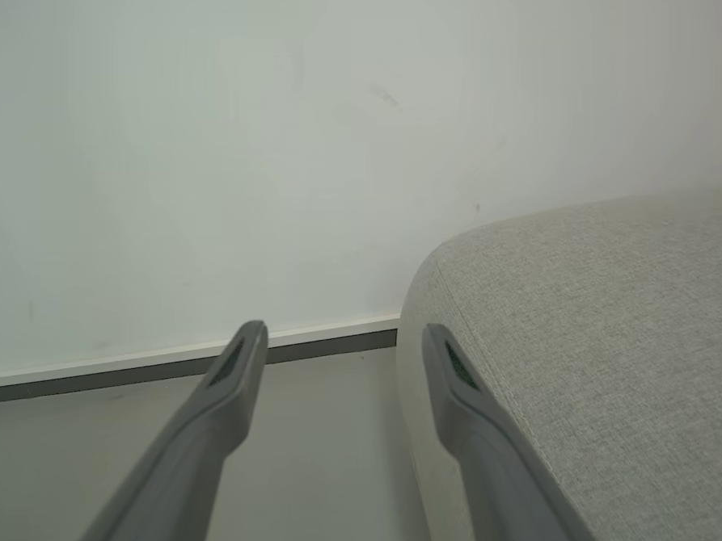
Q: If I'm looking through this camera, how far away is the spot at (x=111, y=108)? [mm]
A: ~505 mm
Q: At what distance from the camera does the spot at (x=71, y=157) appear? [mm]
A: ~526 mm
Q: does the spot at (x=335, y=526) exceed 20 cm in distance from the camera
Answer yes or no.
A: Yes
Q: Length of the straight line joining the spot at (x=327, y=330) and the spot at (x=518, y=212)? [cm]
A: ~37.1 cm
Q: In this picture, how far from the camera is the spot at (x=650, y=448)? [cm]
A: ~17.0 cm
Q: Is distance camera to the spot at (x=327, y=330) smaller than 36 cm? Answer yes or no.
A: No
